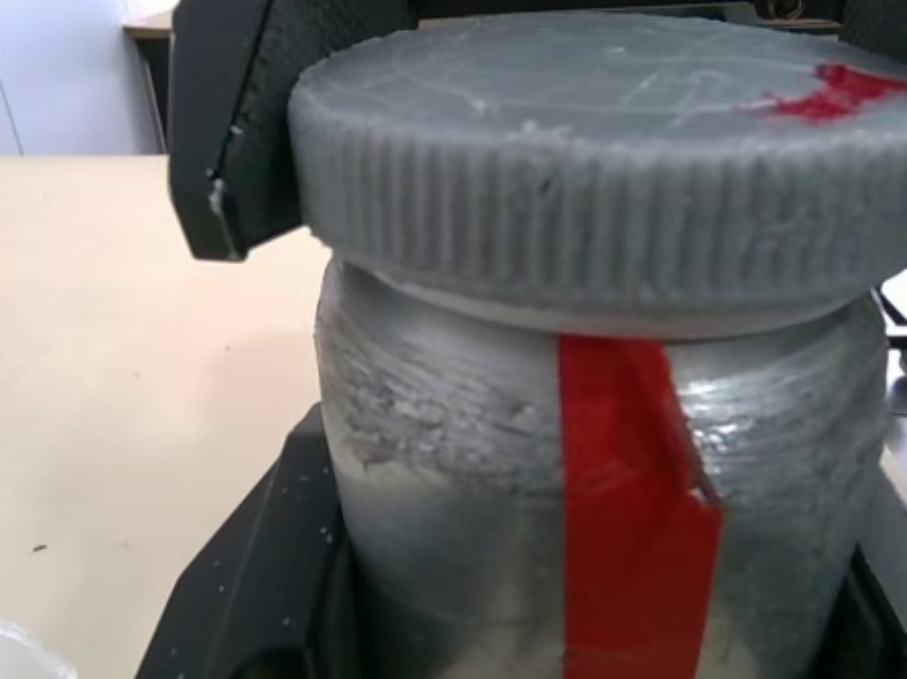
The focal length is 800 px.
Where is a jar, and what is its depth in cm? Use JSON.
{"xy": [630, 562], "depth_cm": 5.6}
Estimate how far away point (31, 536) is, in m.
0.29
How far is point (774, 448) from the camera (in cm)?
5.6
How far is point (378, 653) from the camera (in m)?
0.07
